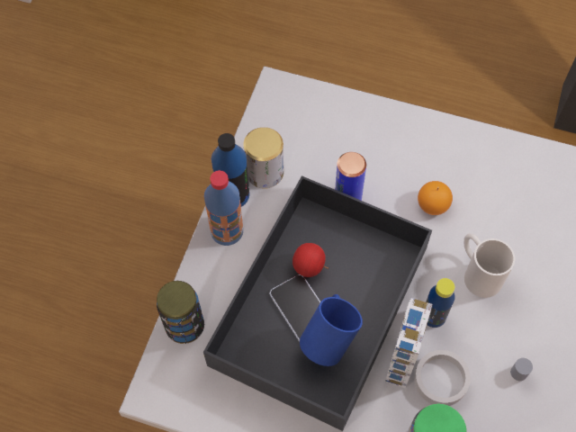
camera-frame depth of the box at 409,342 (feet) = 4
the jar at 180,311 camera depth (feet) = 5
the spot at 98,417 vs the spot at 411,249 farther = spot at 98,417
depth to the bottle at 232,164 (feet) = 5
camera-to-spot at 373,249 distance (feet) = 5
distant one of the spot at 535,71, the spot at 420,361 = spot at 535,71
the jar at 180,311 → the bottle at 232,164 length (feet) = 1
